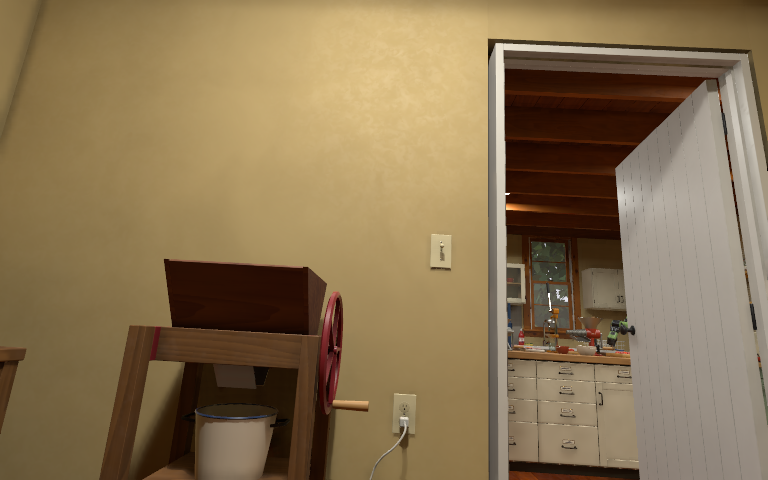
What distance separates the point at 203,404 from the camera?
1.277 meters

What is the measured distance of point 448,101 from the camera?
151.6 cm

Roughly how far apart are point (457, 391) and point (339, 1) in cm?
151.9

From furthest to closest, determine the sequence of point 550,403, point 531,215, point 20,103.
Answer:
point 531,215, point 550,403, point 20,103

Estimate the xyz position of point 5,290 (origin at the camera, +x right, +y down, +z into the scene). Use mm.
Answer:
(-1266, 169, 1367)

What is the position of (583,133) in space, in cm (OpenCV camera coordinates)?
(156.2, -83.4, 320.0)

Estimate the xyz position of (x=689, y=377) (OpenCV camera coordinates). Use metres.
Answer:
(1.272, 0.573, 1.702)

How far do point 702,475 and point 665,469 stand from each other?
28.9 cm

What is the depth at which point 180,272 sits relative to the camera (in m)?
1.000

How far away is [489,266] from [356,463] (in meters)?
0.776

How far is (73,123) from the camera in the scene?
1509 millimetres

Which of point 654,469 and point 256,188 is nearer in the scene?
point 256,188

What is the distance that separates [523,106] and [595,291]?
335.4 cm

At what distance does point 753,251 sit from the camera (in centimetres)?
142.2

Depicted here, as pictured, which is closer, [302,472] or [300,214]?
[302,472]

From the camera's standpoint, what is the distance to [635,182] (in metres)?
2.224

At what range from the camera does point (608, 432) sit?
3.012 metres

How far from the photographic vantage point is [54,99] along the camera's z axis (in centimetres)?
153.3

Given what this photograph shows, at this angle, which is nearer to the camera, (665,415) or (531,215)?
(665,415)

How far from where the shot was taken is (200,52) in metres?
1.575

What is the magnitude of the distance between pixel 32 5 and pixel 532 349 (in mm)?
3646

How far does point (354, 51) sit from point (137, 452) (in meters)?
1.548

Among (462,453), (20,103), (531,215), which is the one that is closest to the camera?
(462,453)
